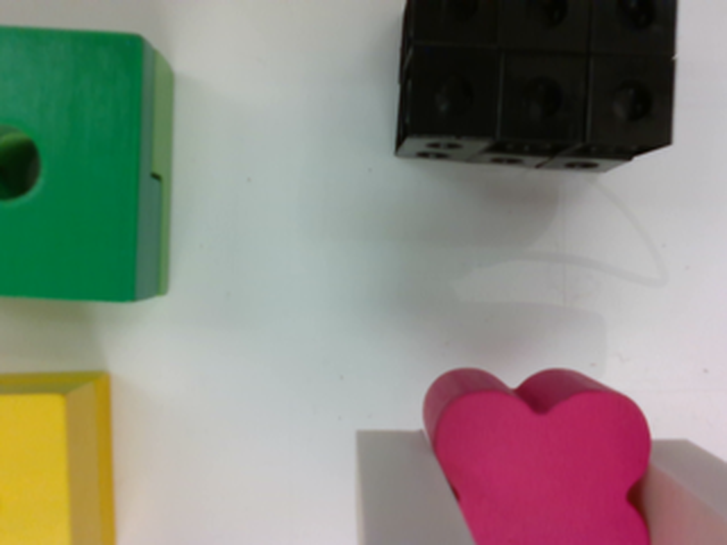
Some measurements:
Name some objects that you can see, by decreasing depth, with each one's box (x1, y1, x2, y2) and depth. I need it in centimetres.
1. yellow block: [0, 372, 116, 545], 16.1 cm
2. green block: [0, 27, 173, 302], 15.7 cm
3. black cube block: [588, 54, 675, 157], 15.4 cm
4. black cube block: [498, 52, 588, 154], 15.3 cm
5. black cube block: [398, 45, 500, 161], 15.3 cm
6. black cube block: [591, 0, 677, 57], 15.1 cm
7. black cube block: [500, 0, 591, 52], 15.1 cm

